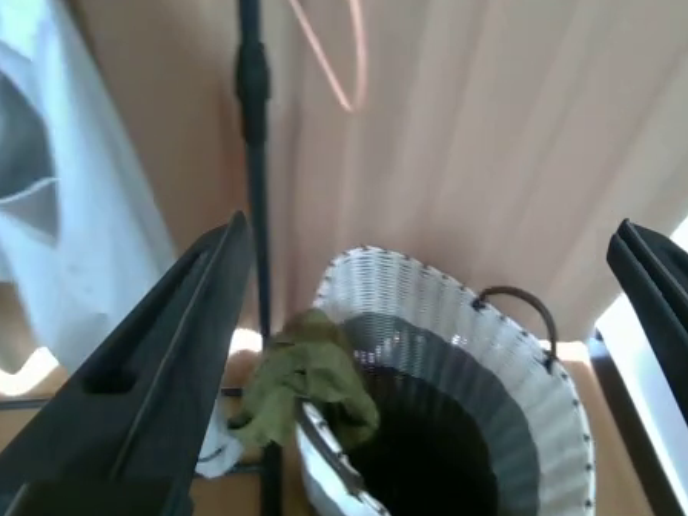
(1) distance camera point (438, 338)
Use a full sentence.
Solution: Seen from the camera, point (438, 338) lies at a depth of 90.5 centimeters.
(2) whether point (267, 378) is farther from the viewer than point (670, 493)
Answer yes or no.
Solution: No
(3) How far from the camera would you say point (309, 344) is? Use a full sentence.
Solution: The camera sees point (309, 344) at a depth of 61.6 centimeters.
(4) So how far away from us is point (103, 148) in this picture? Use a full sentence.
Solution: From where the picture was taken, point (103, 148) is about 41.6 centimeters away.
